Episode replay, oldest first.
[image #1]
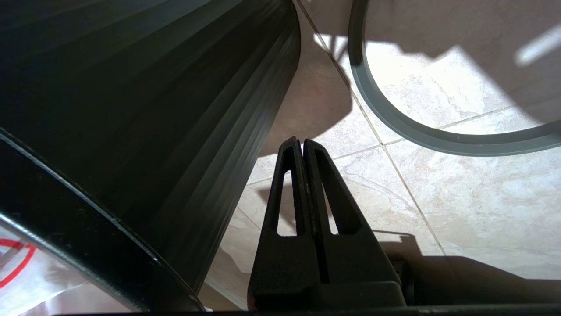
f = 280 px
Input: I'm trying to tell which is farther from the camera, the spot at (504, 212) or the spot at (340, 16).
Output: The spot at (504, 212)
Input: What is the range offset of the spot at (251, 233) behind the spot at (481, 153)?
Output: 29.9 cm
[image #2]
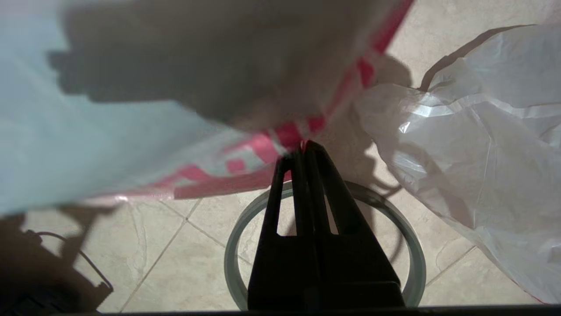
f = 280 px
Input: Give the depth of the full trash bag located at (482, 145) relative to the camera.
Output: 22.3 cm
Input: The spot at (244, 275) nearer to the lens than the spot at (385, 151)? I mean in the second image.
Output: Nope
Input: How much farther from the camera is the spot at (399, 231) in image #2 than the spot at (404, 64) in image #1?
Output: 7.4 cm
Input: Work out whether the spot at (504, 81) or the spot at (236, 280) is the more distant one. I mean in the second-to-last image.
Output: The spot at (236, 280)
